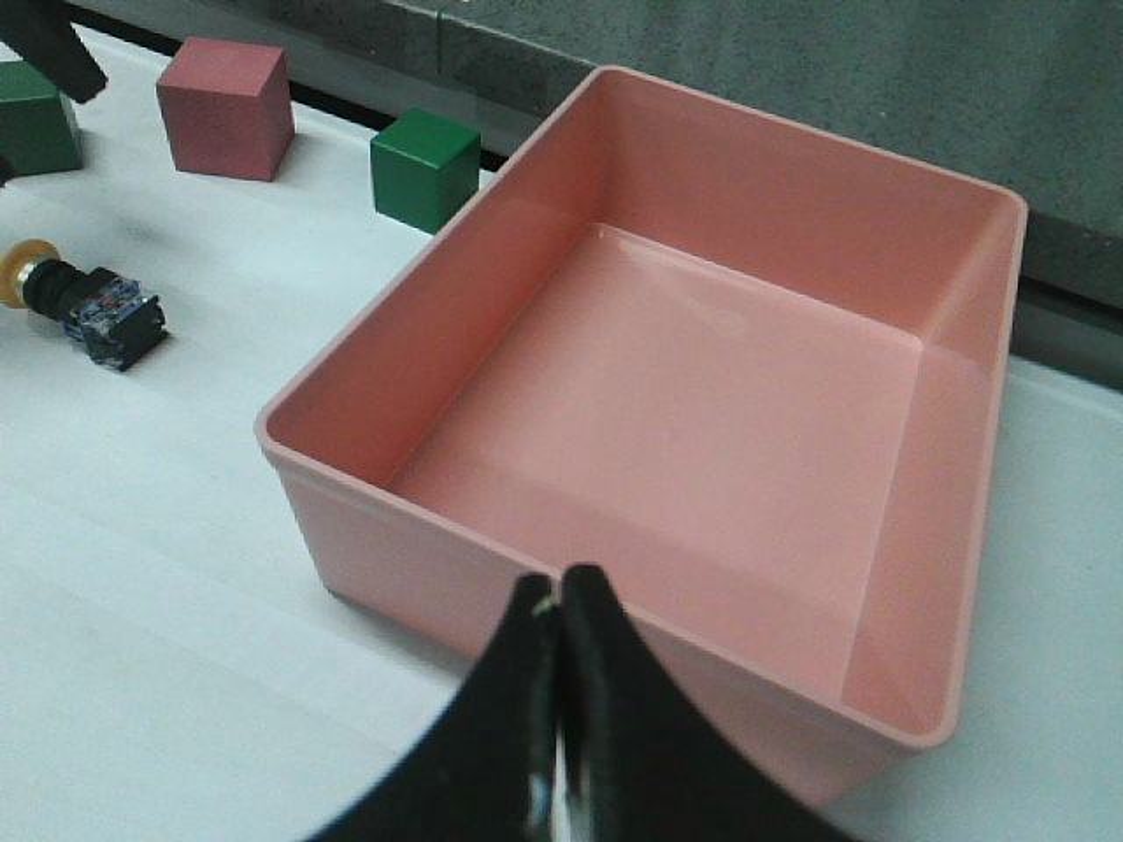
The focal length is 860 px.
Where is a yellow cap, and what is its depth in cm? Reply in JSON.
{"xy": [28, 249], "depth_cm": 43.7}
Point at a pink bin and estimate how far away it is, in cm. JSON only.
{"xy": [695, 358], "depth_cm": 48.1}
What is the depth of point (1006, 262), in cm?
41.8
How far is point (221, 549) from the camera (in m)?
0.373
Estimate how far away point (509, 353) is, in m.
0.466
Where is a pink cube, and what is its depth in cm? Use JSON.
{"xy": [223, 88], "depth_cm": 50.5}
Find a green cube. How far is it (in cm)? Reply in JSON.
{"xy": [427, 153], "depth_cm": 50.5}
